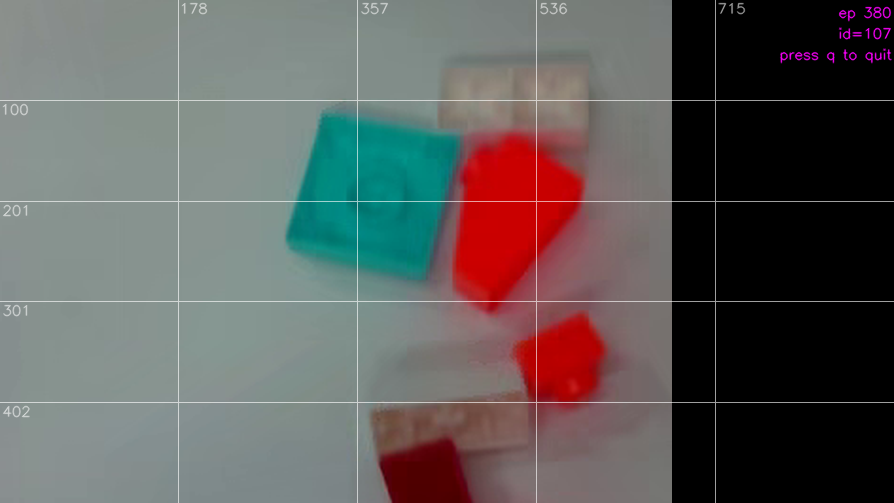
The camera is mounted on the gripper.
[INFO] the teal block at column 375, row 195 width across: 3.1 centimetres
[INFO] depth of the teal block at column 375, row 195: 24.7 centimetres
